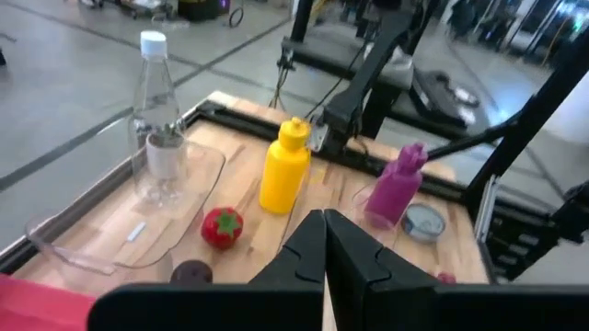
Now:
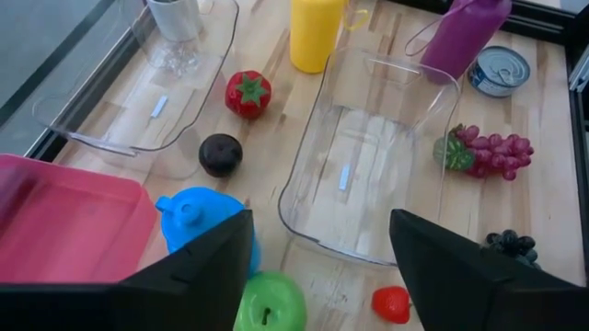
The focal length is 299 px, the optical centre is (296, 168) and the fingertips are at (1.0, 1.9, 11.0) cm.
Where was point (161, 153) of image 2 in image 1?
[137, 273]
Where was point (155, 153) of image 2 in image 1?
[133, 272]
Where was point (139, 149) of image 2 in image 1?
[122, 266]
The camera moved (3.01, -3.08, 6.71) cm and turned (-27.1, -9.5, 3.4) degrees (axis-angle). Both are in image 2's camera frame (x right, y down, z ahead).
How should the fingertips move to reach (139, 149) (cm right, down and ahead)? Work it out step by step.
Match in image 1: (122, 266)
Lens distortion: small
With the camera's turn undone = (122, 266) rotated by (27.1, 9.5, -3.4) degrees = (190, 127)
Parallax in x = 190 - 139 = 51 px
Pixels from centre = 190 - 296 = -106 px
Depth = (focal length · move right - pixels from centre · move ahead) / parallax = (299 · 3.01 - (-106) · 6.71) / 51 = (899.99 - (-711.26)) / 51 = 1611.25 / 51 = 31.6 cm
Right of the camera ≈ -16.8 cm
Down from the camera ≈ -2.0 cm
From the fingertips = (right, down, depth) - fingertips = (-16.8, -2.0, 31.6) - (1.0, 1.9, 11.0) = (-17.8, -3.9, 20.6) cm
Would the fingertips close on that exact spot? no
